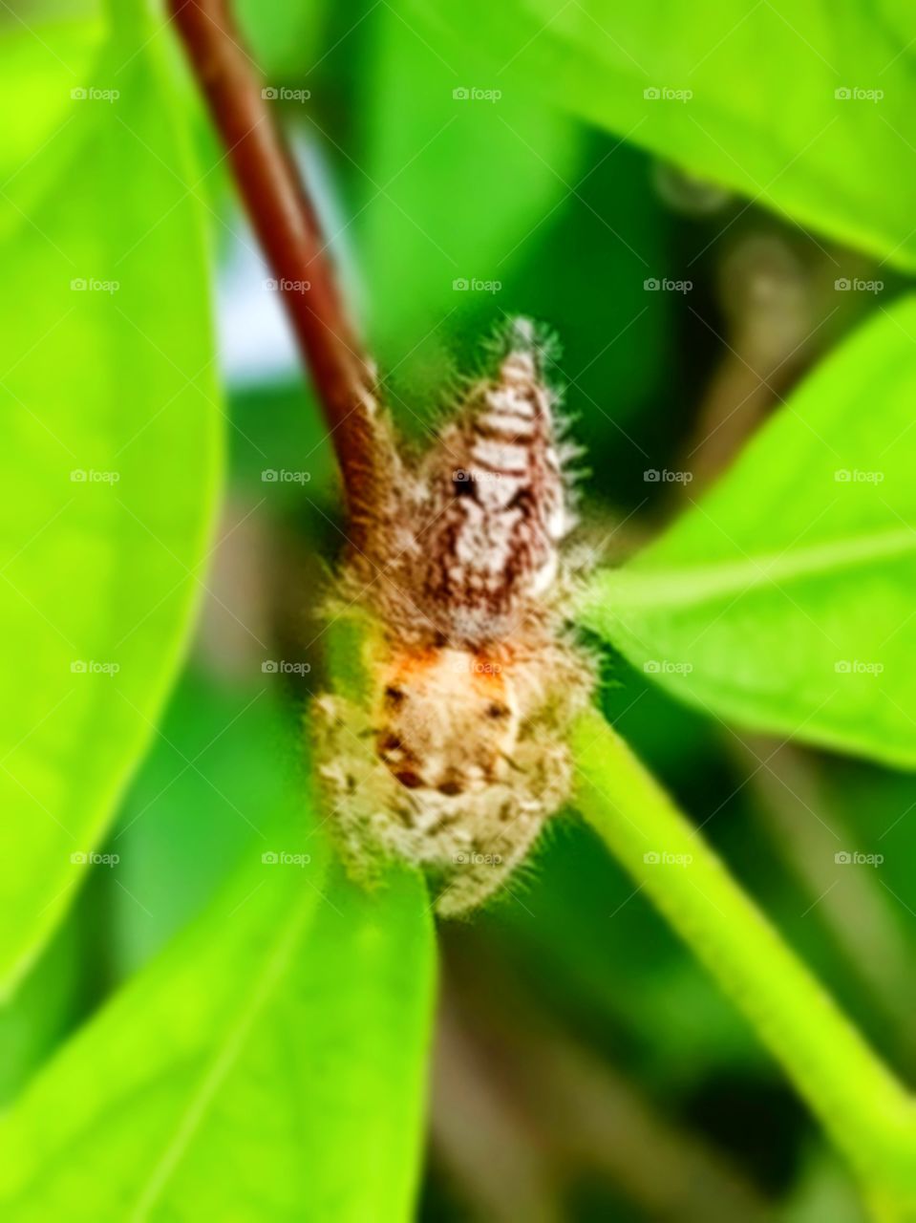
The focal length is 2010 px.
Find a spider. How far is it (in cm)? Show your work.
Position in the image: (462, 642)
Edge pixels: (438, 911), (516, 319)
Apparent span = √((516 - 438)² + (911 - 319)²) = 597 px
True span ≈ 1.2 cm
Distance from the camera = focal length × true span / apparent span = 2010 × 1.2 / 597 = 4.0 cm
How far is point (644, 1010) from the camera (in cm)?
4.5
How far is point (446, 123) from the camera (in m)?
0.04
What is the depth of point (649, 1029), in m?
0.05
